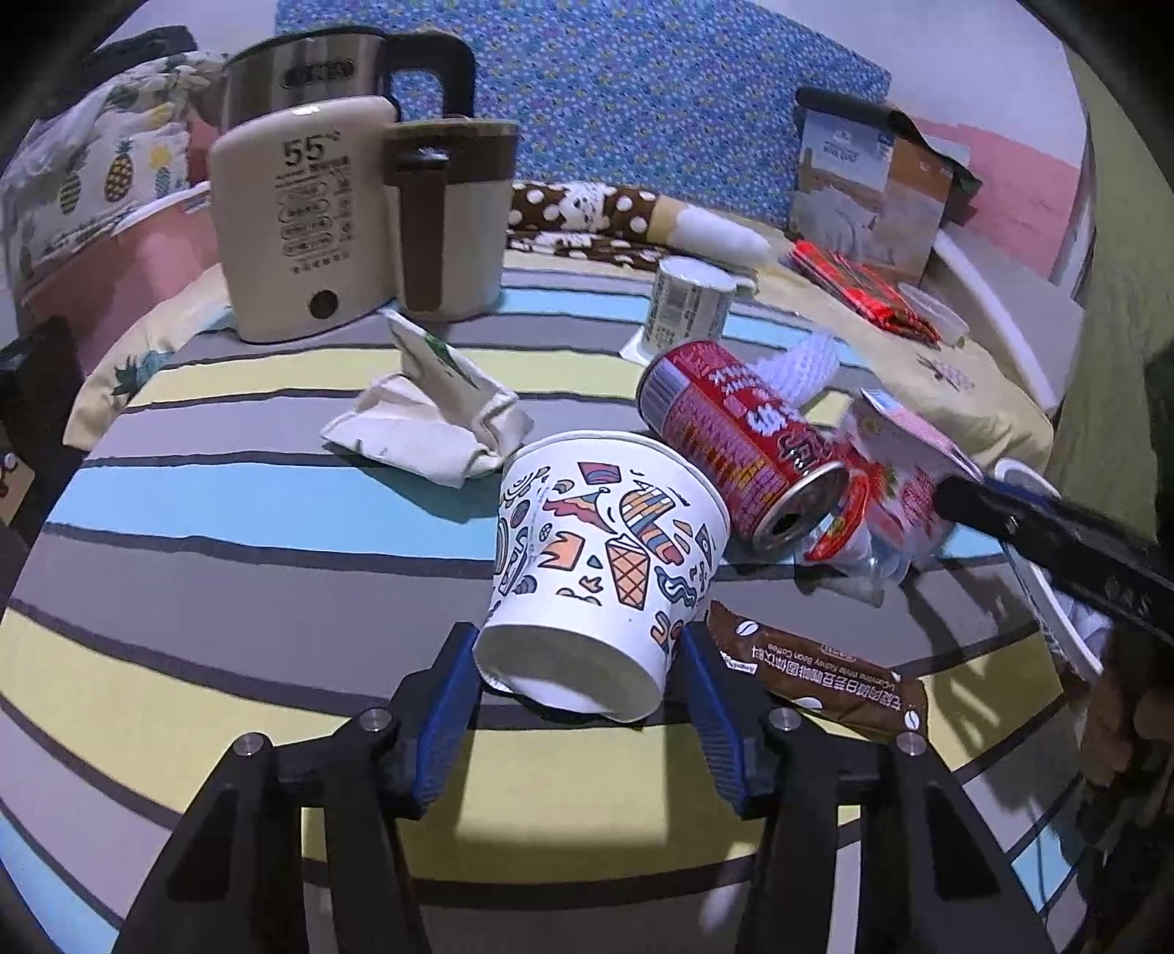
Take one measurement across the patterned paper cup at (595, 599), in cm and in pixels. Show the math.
Actual size ≈ 8.2 cm
Opposite edges: (572, 710), (631, 433)
Size in the image = sqrt((631 - 572)^2 + (710 - 433)^2) = 283 px
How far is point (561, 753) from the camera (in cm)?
11.2
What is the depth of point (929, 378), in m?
0.581
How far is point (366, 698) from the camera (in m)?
0.113
